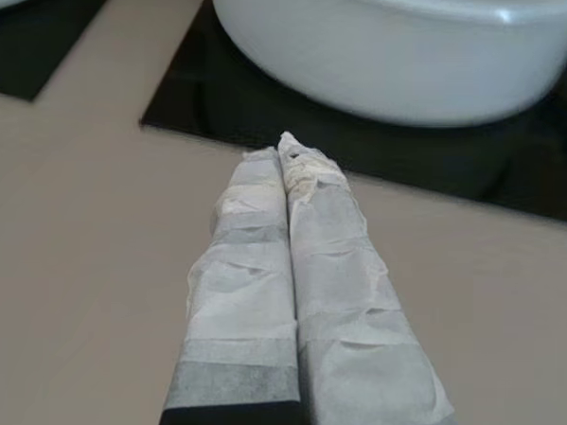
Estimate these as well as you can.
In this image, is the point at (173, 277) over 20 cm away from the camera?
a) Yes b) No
a
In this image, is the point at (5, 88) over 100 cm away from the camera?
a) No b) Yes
a
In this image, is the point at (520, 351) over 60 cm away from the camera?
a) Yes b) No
b
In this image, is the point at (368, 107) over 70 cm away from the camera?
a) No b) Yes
a
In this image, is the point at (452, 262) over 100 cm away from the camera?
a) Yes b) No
b
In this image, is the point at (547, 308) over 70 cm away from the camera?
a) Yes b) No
b
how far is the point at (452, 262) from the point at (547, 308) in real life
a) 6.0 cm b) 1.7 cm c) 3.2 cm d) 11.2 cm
a
